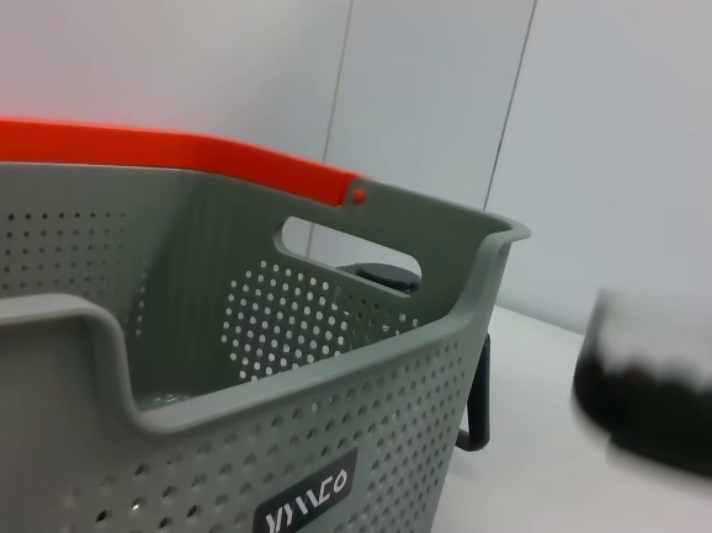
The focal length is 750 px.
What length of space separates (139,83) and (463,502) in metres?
0.338

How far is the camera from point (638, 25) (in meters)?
0.858

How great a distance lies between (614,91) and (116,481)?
82.0 centimetres

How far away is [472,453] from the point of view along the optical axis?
1.824 feet

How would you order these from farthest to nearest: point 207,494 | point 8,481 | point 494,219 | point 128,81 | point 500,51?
point 500,51 → point 128,81 → point 494,219 → point 207,494 → point 8,481

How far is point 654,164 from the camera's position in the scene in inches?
34.24

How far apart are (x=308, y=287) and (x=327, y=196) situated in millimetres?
61

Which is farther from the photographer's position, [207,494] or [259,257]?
[259,257]

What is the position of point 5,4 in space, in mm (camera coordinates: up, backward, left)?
(136, -395, 181)

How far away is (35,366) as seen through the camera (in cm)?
16.3

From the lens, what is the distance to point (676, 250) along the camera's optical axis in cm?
86.9

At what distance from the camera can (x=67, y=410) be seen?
173 millimetres

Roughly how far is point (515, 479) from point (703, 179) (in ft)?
1.597

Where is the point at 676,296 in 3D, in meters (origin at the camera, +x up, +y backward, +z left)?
(-0.034, -0.876, -0.373)

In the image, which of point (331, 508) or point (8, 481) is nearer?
point (8, 481)

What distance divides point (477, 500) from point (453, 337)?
7.59 inches

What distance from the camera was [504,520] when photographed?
477 millimetres

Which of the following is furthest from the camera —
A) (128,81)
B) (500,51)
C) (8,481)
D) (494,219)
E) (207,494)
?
(500,51)

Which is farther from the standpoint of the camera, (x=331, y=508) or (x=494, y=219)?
(x=494, y=219)

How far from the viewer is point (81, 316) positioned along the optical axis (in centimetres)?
16.3

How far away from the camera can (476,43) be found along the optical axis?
0.821 metres

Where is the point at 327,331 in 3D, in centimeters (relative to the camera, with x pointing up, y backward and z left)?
(-4.2, -48.5, 1.9)

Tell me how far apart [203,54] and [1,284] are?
0.657ft
